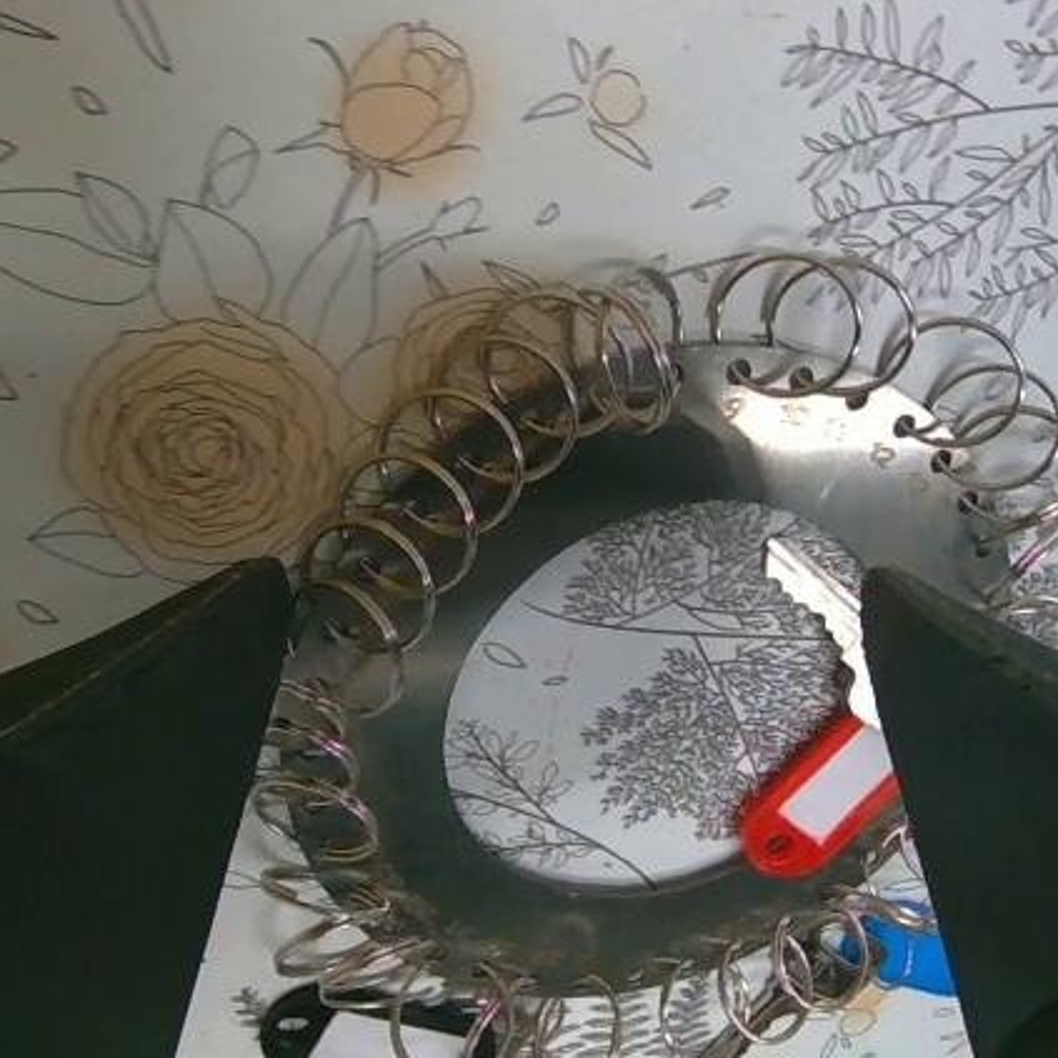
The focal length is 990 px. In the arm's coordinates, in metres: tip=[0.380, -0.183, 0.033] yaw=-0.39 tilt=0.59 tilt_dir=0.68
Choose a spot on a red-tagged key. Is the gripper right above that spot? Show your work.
Red-tagged key: at (824, 791)
Spot straight below the gripper: (547, 547)
Offset right in the image ≈ 0.057 m
Offset up in the image ≈ -0.062 m
Image right, in the arm's axes = (cos(yaw), sin(yaw)) = (cos(-0.39), sin(-0.39)) = (0.925, -0.380)
Image up, in the arm's axes = (-sin(yaw), cos(yaw)) = (0.380, 0.925)
Move = offset right · image right + offset up · image up = 0.057 · (0.925, -0.380) + (-0.062) · (0.380, 0.925) = (0.029, -0.079) m
Target = tip + move = (0.380, -0.183) + (0.029, -0.079) = (0.409, -0.262) m
Distance to move = √(0.029² + (-0.079)²) = 0.084 m
Lined up (within 0.02 m)? 0.084 ≥ 0.02, so no
